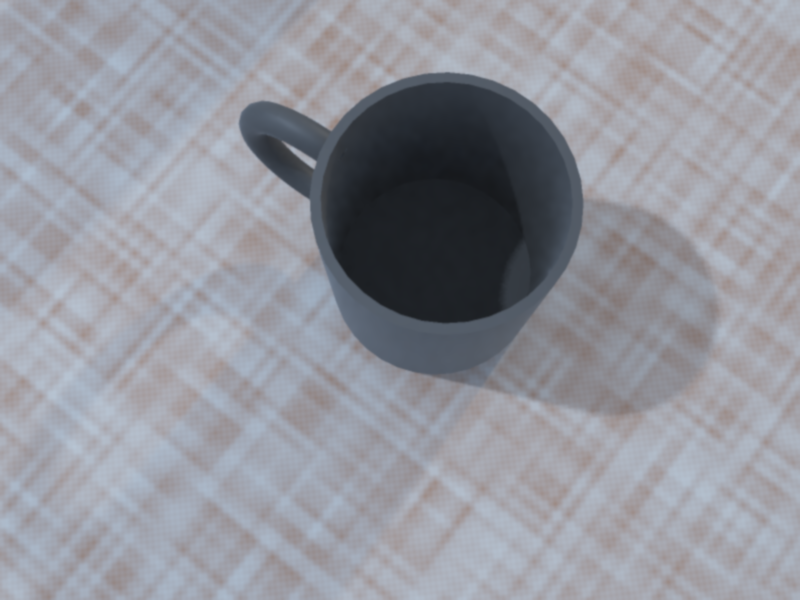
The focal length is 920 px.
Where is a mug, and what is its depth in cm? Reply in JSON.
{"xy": [432, 212], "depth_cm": 33.6}
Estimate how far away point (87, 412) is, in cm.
32.5
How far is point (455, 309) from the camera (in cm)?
32.8
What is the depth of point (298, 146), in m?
0.268
